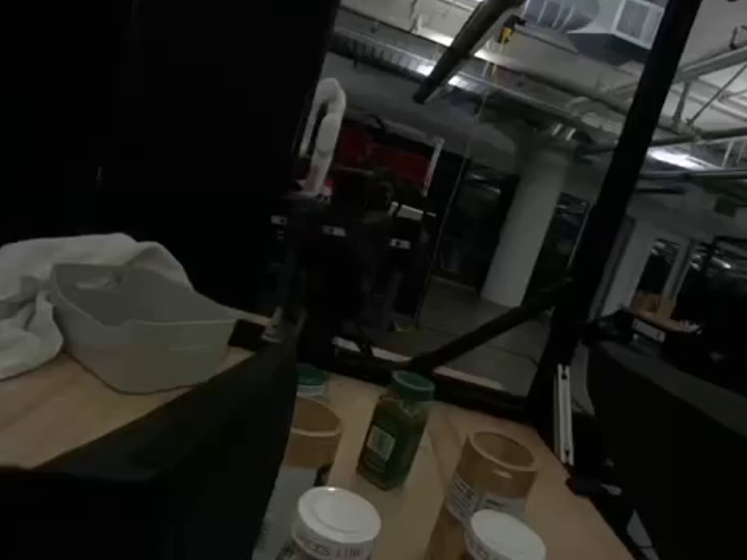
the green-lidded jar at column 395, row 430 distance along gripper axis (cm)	32.0
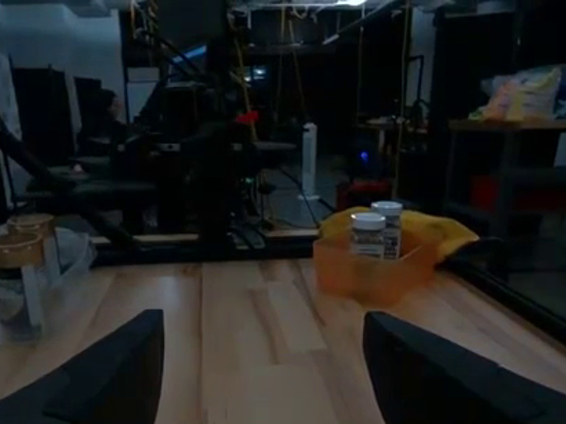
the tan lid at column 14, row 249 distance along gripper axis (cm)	35.3
